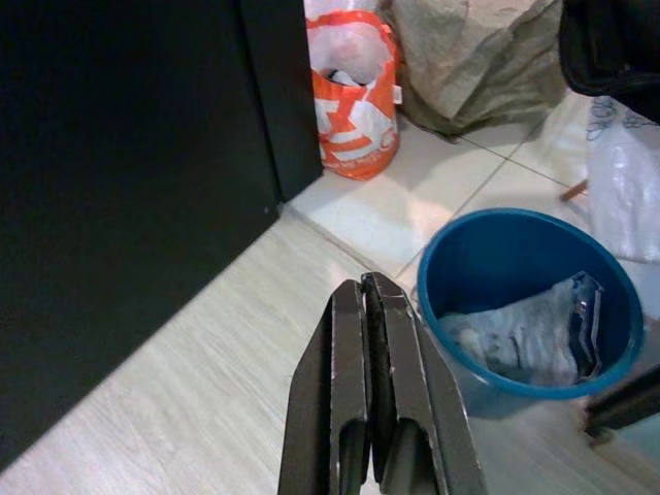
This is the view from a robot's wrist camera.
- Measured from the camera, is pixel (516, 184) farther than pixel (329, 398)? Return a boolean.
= True
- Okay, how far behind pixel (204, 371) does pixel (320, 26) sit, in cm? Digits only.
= 18.9
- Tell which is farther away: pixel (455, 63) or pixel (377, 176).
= pixel (377, 176)
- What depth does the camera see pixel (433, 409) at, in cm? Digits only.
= 6.7
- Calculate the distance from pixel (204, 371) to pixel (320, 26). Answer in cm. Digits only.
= 84.1
